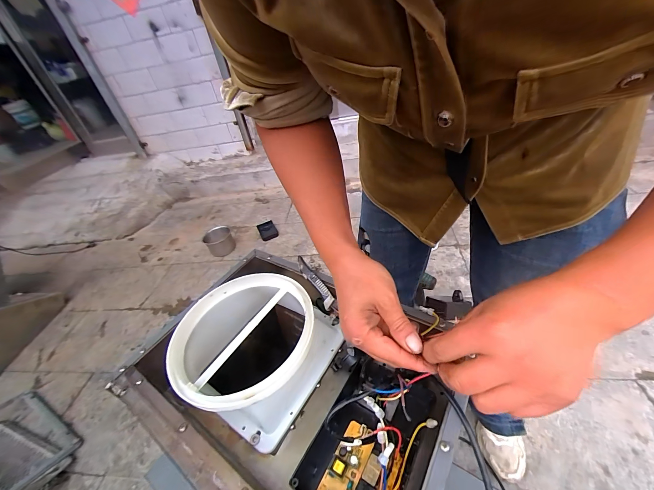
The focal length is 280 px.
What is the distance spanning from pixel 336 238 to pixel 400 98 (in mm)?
135

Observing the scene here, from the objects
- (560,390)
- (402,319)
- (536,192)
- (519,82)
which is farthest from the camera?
(536,192)

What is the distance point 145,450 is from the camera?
0.932 m

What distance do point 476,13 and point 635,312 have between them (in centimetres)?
21.8

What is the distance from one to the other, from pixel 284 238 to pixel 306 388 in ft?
3.903

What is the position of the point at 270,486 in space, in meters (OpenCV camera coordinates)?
(-0.067, 0.284, 0.325)

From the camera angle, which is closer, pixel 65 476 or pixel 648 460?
pixel 648 460

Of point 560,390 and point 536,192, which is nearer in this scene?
point 560,390

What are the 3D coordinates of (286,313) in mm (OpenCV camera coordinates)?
(-77, 132, 535)

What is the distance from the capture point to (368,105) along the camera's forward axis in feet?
0.670

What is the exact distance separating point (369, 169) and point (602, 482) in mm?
899

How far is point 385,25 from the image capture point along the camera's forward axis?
0.167 metres

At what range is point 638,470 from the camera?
64.4 cm

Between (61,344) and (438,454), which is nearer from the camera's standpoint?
(438,454)

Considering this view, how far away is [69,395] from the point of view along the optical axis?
1.258 meters

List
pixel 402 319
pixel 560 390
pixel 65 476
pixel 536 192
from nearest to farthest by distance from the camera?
pixel 560 390, pixel 402 319, pixel 536 192, pixel 65 476

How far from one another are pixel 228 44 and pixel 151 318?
1493 mm

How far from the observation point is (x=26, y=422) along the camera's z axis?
1.222m

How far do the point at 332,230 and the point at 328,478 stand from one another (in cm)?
27.9

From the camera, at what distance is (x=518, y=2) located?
13.0 centimetres

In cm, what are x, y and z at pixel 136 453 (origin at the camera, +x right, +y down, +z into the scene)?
(-64.3, 70.4, 93.7)

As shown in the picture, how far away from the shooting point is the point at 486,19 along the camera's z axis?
0.140 m

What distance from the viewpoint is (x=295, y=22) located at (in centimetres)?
17.7
